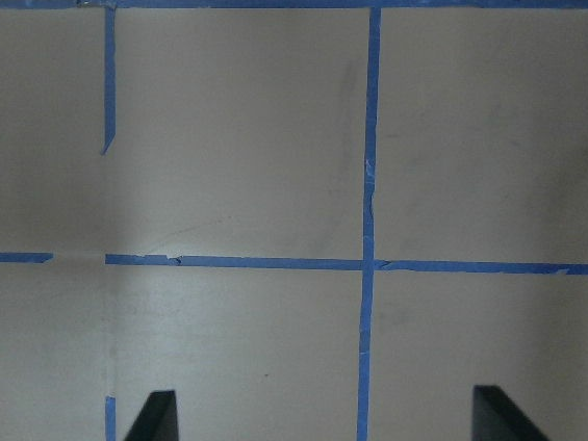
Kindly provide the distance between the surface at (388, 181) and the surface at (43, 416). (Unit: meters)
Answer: 0.410
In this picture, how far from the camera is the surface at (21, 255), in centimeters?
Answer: 46.3
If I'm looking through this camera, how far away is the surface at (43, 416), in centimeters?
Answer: 47.4
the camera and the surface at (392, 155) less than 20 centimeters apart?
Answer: No.
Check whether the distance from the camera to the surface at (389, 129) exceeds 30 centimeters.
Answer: Yes.
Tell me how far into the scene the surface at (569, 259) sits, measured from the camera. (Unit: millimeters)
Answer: 450
